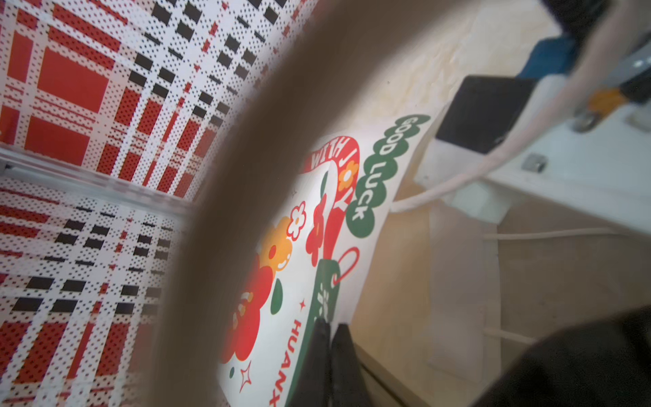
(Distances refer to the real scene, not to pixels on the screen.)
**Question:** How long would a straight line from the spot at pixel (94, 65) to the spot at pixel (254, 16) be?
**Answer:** 0.272 meters

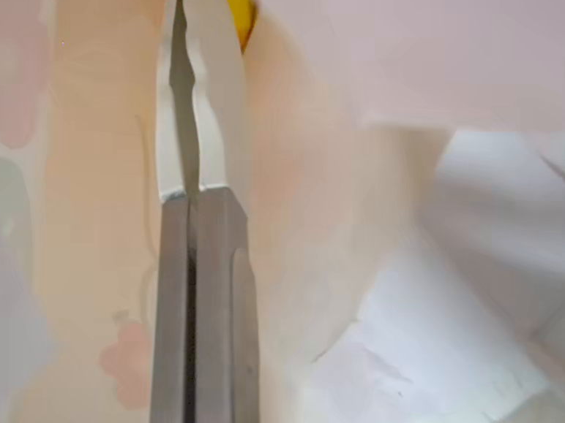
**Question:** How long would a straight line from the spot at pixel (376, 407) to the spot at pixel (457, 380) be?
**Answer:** 0.037 meters

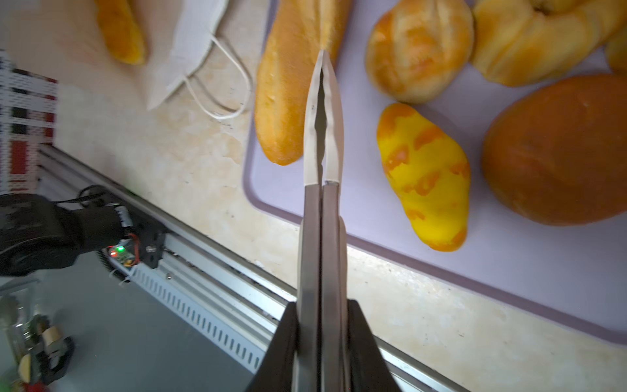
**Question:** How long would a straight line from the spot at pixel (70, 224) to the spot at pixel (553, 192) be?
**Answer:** 0.502 meters

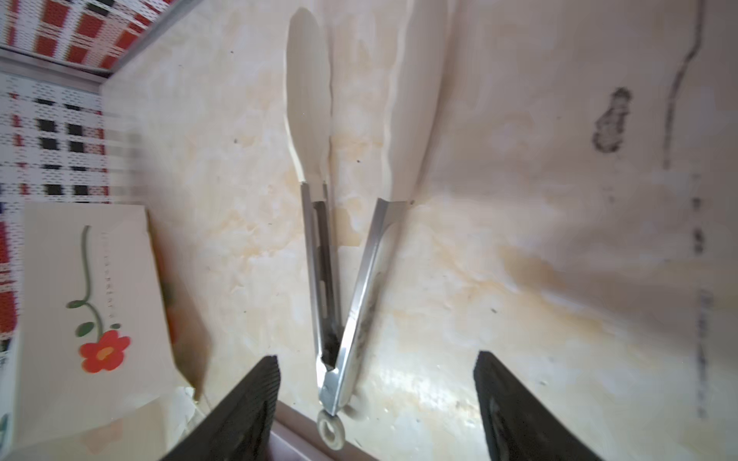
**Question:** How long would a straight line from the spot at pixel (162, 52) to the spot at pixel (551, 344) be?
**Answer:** 0.471 meters

